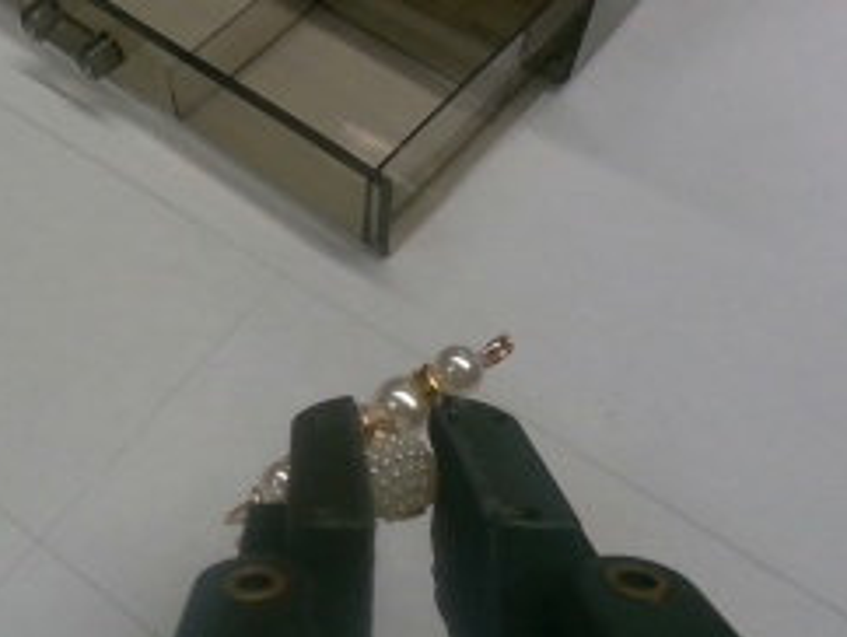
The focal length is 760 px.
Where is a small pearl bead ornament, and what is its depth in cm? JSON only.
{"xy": [397, 498], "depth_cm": 9.4}
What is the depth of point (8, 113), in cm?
23.1
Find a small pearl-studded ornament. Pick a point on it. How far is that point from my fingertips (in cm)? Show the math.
Where the fingertips would meet: pixel (391, 463), depth ≈ 11.2 cm
Small pearl-studded ornament: pixel (397, 453), depth ≈ 9.5 cm
Ahead = object depth − fingertip depth = 9.5 − 11.2 = -1.7 cm
Right of the fingertips ≈ -0.1 cm
Down from the fingertips ≈ -0.2 cm
Distance = √(ahead² + right² + down²) = √((-1.7)² + (-0.1)² + (-0.2)²) = 1.7 cm
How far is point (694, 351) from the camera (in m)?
0.197
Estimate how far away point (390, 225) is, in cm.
20.0
